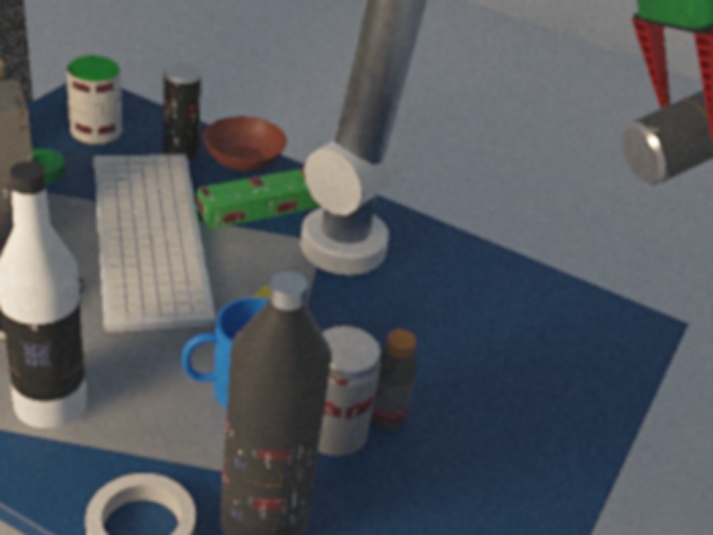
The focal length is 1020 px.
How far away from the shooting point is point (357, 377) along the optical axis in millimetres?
1023

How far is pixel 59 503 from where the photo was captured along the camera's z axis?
100.4 centimetres

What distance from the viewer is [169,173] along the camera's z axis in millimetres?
1441

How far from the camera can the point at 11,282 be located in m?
0.96

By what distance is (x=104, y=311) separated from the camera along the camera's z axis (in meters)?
1.21

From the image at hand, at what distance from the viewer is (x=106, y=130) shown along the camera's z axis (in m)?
1.50

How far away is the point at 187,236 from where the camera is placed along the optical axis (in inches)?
52.68

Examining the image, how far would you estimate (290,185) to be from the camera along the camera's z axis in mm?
1422

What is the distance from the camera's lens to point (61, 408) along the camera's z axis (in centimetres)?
106.5

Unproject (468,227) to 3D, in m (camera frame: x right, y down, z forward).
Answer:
(0.284, -0.098, 2.592)
